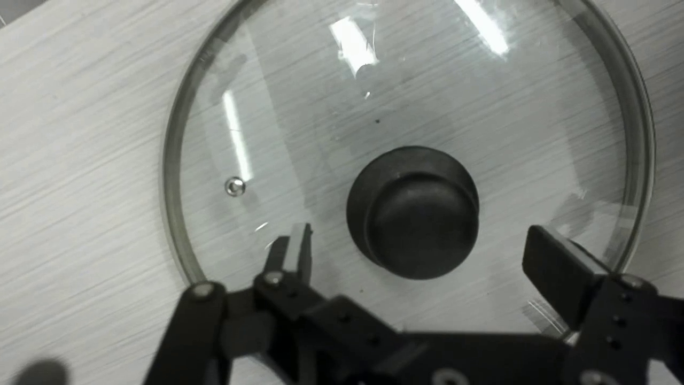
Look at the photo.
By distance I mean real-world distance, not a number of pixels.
Prompt: Now find how far the point at <332, 146> is from the point at <172, 291>.
Response: Around 13 cm.

Prompt: What's the distance from my viewpoint to the point at <172, 291>?
Response: Depth: 23 cm.

Prompt: Depth reading at the point at <30, 299>?
Response: It's 24 cm away.

Prompt: Tell me the distance from the viewpoint to the point at <69, 117>.
Response: Maybe 21 cm.

Prompt: Where along the depth axis is the point at <433, 238>, counting from the camera?
Response: It's 15 cm away.

